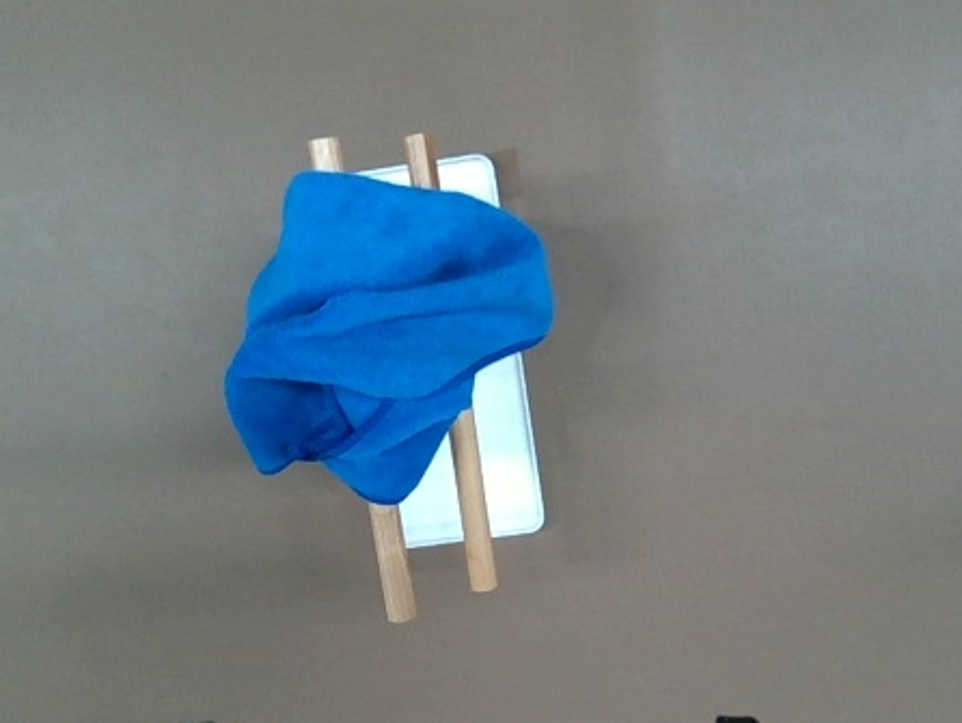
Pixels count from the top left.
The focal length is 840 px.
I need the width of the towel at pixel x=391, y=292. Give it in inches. Around 4.4 inches.
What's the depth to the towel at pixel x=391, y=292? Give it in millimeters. Around 367 millimeters.
